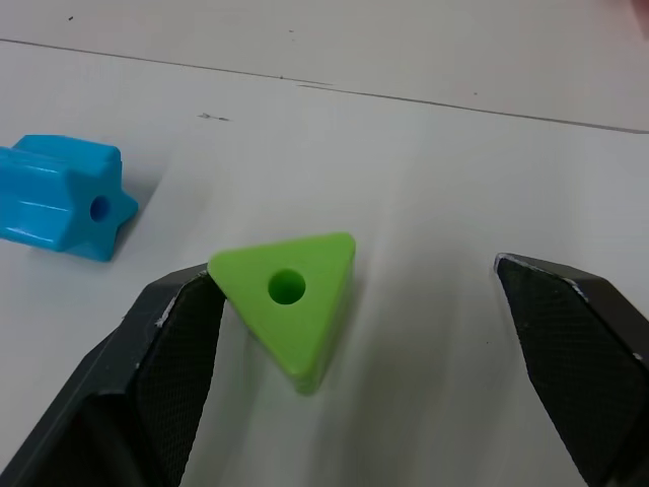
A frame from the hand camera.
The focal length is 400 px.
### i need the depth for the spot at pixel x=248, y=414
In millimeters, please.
92 millimeters

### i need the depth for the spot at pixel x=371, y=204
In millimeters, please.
117 millimeters

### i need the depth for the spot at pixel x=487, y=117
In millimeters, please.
132 millimeters

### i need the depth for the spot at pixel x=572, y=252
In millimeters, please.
108 millimeters

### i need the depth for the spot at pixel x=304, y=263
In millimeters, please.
88 millimeters

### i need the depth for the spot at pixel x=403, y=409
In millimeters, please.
92 millimeters

